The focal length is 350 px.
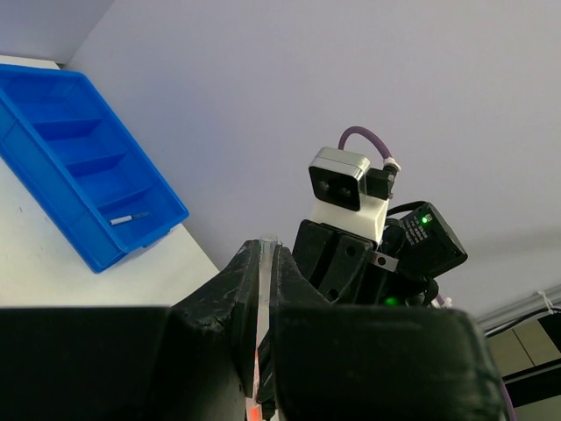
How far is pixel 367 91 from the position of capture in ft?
2.155

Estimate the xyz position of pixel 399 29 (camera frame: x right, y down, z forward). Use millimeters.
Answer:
(213, -330, 612)

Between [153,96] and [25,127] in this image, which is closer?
[25,127]

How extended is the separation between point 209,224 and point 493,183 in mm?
608

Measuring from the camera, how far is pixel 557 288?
2.228ft

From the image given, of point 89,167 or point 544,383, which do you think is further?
point 544,383

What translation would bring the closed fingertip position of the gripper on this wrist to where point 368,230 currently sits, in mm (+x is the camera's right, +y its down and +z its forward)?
(73, -4, 114)

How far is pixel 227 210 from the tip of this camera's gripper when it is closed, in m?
0.670

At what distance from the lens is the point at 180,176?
80.9 centimetres

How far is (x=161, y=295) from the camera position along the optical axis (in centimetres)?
63.5

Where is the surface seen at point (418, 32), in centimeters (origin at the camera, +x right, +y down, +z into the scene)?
(24.5, -32.1, 60.6)

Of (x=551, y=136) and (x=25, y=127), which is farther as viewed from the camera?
(x=551, y=136)

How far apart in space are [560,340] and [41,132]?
3.574 feet

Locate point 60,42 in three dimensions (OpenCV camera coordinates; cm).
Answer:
(-46.2, -36.0, 71.7)

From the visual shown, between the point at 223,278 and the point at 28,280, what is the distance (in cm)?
49.5

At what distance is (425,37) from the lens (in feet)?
1.986

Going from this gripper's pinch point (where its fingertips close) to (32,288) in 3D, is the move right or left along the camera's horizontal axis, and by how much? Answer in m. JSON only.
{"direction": "left", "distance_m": 0.331}

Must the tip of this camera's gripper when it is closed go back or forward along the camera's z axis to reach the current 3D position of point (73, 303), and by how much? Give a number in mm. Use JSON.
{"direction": "forward", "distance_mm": 346}

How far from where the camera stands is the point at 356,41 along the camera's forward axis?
63.5 cm

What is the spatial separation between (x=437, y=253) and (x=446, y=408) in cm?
30.0

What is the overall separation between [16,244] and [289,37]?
57.5 centimetres

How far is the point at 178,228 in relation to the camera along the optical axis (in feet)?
2.547

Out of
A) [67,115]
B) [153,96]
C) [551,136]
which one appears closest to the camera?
[551,136]

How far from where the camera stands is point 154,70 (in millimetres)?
743

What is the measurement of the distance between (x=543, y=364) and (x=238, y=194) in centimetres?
320.1

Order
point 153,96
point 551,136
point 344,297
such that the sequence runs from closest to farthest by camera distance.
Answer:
1. point 344,297
2. point 551,136
3. point 153,96

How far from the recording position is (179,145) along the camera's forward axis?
2.575 feet
